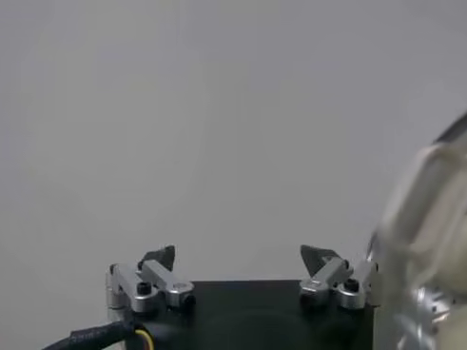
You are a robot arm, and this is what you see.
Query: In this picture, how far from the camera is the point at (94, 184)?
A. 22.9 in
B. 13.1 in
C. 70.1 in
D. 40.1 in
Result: A.
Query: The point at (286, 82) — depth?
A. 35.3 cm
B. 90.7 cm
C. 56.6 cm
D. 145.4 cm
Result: C.
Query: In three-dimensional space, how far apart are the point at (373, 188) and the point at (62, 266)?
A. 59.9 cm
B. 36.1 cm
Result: A.
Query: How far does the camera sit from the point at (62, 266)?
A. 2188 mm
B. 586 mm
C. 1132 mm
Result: B.
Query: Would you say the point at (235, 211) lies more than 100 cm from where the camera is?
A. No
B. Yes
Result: A.
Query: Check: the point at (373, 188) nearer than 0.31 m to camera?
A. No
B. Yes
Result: A.
